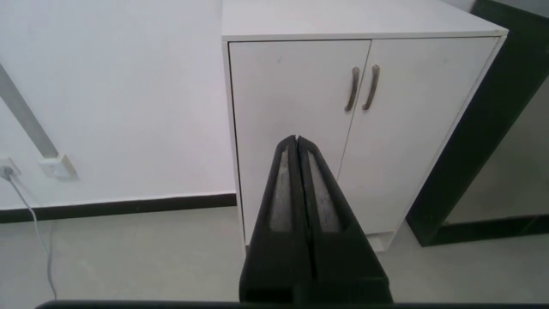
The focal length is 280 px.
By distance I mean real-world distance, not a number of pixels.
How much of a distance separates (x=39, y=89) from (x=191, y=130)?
0.406 metres

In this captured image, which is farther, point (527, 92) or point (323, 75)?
point (527, 92)

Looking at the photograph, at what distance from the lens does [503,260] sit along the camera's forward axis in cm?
103.8

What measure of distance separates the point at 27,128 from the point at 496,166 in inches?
52.29

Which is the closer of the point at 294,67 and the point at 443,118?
the point at 294,67

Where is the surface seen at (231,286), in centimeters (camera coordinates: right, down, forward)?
(-14.0, 42.4, 93.8)

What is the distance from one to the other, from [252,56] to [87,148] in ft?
2.335

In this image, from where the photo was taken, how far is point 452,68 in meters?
0.542

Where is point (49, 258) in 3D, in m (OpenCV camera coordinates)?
(-0.784, 0.348, 0.981)

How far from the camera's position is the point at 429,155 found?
27.91 inches

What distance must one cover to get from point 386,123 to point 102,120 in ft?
2.581

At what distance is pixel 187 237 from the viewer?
3.450 ft

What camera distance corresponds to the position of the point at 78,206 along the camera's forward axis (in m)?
1.049

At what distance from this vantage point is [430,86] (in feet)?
1.847

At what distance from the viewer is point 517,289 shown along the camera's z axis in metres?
0.970

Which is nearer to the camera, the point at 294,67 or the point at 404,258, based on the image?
the point at 294,67

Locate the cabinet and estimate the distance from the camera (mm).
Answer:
(344, 129), 607 mm

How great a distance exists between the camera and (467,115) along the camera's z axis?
30.81 inches
